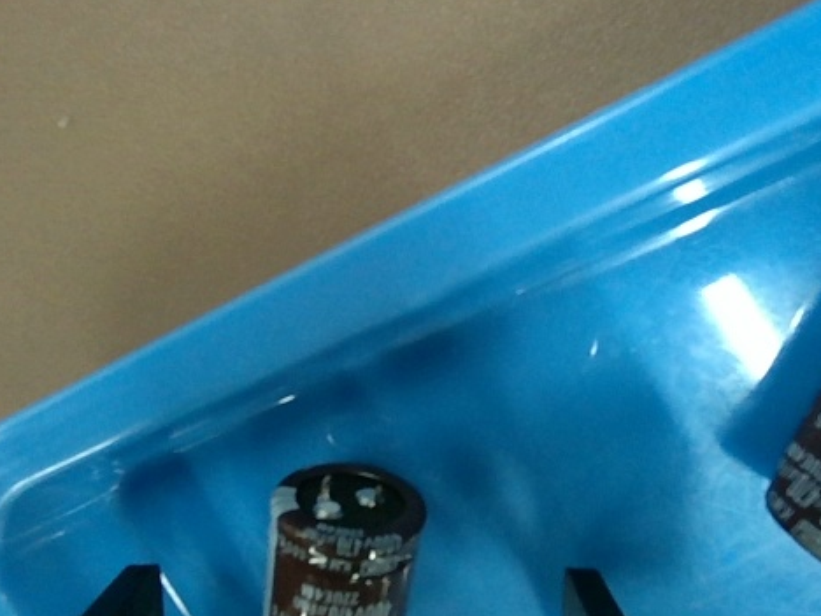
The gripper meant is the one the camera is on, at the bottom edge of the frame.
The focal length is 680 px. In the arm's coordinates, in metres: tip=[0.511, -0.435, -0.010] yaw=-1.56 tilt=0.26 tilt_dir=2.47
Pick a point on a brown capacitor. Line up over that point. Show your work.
Brown capacitor: pixel (342, 597)
Where the gripper would land: (362, 605)
Offset right in the image ≈ 0.005 m (measured in the arm's xy plane; from this camera angle, the point appears left of the landing spot)
Offset up in the image ≈ 0.028 m
Image right, in the arm's axes = (cos(yaw), sin(yaw)) = (cos(-1.56), sin(-1.56)) = (0.011, -1.000)
Image up, in the arm's axes = (-sin(yaw), cos(yaw)) = (1.000, 0.011)
Move = offset right × image right + offset up × image up = 0.005 × (0.011, -1.000) + 0.028 × (1.000, 0.011) = (0.028, -0.005) m
New position = tip + move = (0.511, -0.435) + (0.028, -0.005) = (0.539, -0.440) m
Length of the move = √(0.028² + (-0.005)²) = 0.028 m
Lined up before moving (within 0.02 m)? 0.028 ≥ 0.02, so no
